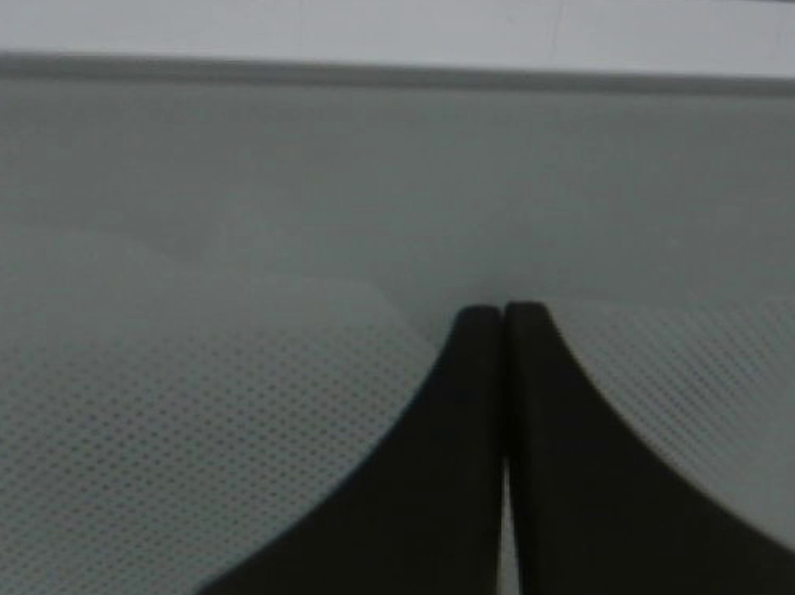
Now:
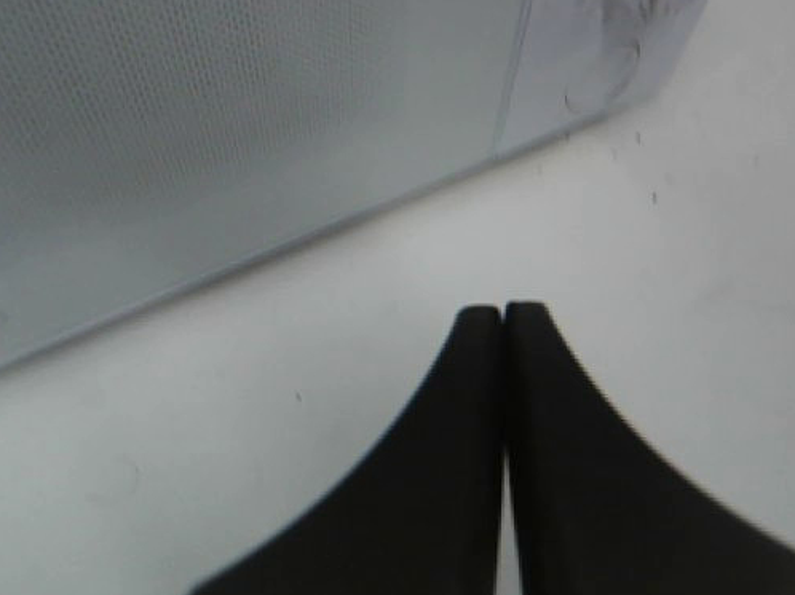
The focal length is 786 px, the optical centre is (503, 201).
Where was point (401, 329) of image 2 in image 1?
out of view
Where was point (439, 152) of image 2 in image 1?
hidden
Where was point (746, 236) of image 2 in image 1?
out of view
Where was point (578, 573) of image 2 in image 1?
on the gripper
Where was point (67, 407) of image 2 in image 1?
out of view
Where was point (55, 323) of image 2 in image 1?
out of view
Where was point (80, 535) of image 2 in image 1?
out of view
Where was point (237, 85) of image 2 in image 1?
hidden
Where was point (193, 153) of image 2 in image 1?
hidden
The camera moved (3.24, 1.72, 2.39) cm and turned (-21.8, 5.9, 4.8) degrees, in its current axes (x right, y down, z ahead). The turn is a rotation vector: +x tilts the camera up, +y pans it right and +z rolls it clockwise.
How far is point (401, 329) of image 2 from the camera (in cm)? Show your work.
Match in image 1: out of view, so can't triangulate
Depth by eye: about 28.1 cm
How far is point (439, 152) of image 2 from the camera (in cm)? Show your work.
Match in image 1: hidden, so can't triangulate
Depth by eye: about 28.1 cm
